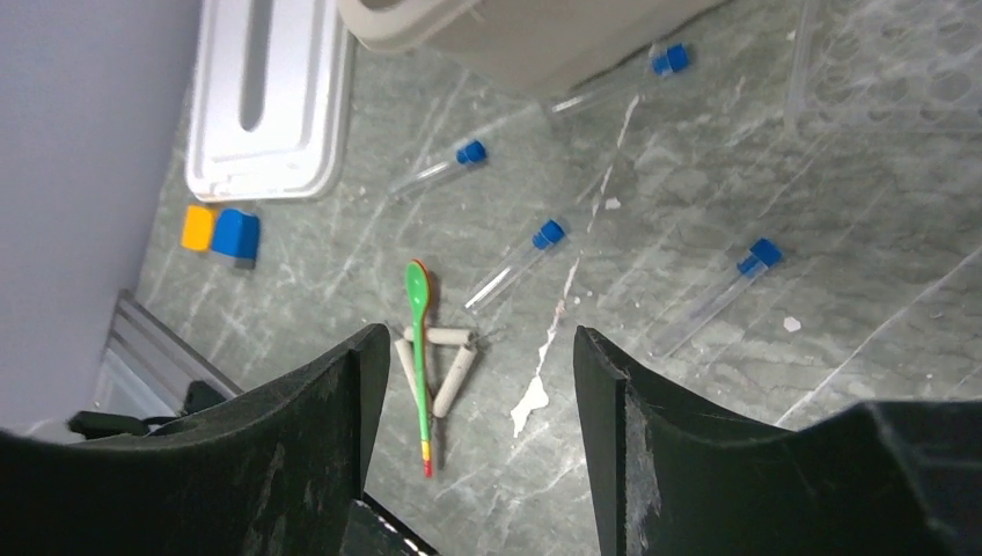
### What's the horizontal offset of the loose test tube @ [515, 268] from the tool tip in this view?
That's 1.5 centimetres to the right.

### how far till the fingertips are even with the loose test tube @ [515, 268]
Around 13.0 centimetres to go.

